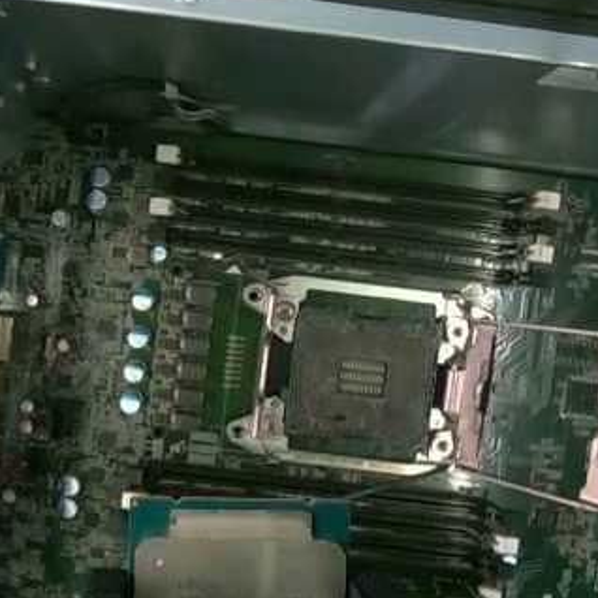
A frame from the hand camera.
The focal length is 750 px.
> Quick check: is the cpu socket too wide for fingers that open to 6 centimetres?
Yes.
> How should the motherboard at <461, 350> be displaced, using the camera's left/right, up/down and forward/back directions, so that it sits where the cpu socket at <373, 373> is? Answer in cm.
Left by 3.5 centimetres, then down by 0.9 centimetres, then forward by 0.5 centimetres.
